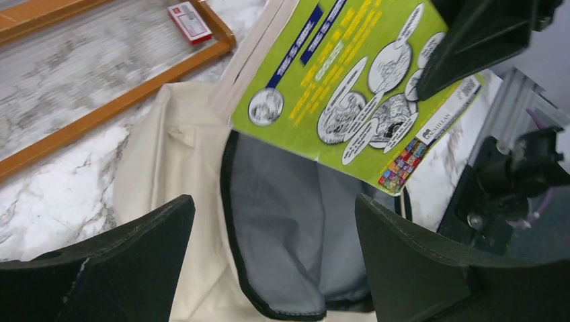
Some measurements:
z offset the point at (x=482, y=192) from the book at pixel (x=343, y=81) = 33.7 centimeters
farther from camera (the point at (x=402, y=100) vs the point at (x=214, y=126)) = the point at (x=214, y=126)
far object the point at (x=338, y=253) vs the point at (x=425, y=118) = the point at (x=338, y=253)
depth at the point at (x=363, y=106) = 21.0 centimeters
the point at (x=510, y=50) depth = 20.8 centimeters
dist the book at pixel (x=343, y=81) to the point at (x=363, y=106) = 3.0 centimeters
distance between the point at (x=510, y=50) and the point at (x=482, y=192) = 39.8 centimeters
